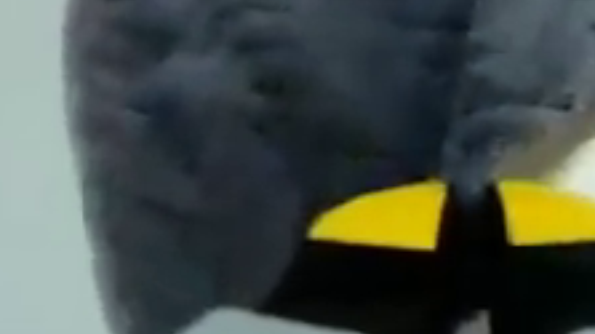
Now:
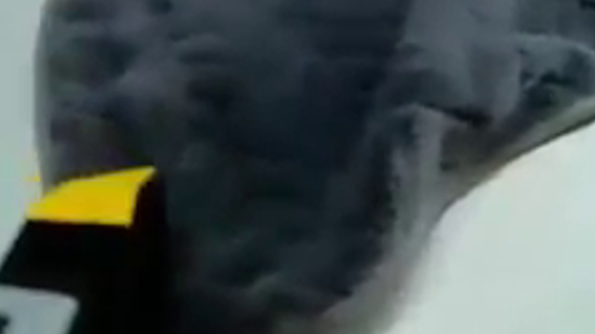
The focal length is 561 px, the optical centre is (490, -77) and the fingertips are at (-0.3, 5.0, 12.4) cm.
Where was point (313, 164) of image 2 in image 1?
[389, 156]
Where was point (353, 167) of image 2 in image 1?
[433, 156]
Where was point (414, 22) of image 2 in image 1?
out of view
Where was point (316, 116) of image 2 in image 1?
[386, 102]
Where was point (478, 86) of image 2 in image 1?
[559, 61]
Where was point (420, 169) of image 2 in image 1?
[504, 156]
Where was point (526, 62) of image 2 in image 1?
out of view
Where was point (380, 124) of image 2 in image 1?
[458, 108]
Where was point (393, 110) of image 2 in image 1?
[471, 92]
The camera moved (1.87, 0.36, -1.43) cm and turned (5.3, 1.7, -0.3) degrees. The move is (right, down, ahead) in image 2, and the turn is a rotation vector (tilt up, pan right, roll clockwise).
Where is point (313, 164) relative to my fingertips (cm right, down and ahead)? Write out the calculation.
Same point in image 1: (389, 156)
Lens distortion: too large to triangulate
Depth by eye ≈ 13.5 cm
Right of the camera ≈ -4.7 cm
Down from the camera ≈ 6.4 cm
Offset = (right, down, depth) - fingertips = (-4.7, 6.4, 13.5) - (-0.3, 5.0, 12.4) = (-4.4, 1.4, 1.1) cm
Between the fingers? maybe
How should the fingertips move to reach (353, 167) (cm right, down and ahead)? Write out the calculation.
Same point in image 1: (433, 156)
Lens distortion: too large to triangulate
Depth by eye ≈ 13.5 cm
Right of the camera ≈ -3.6 cm
Down from the camera ≈ 6.4 cm
Offset = (right, down, depth) - fingertips = (-3.6, 6.4, 13.5) - (-0.3, 5.0, 12.4) = (-3.3, 1.4, 1.1) cm
Between the fingers? maybe
